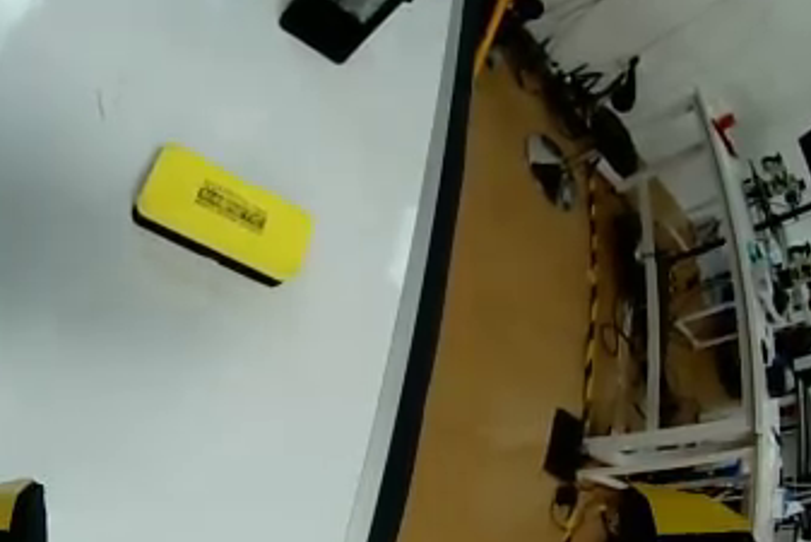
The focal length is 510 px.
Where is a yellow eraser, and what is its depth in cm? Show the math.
Location: (193, 203)
Endpoints: (148, 179), (303, 257)
Size in the image = sqrt((303 - 148)^2 + (257 - 179)^2) = 174 px
Physical size ≈ 10.7 cm
Depth = focal length * physical size / size in the image = 510 * 10.7 / 174 = 31.4 cm
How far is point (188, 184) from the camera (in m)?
0.295
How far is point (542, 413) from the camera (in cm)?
162.5
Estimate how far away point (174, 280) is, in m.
0.298
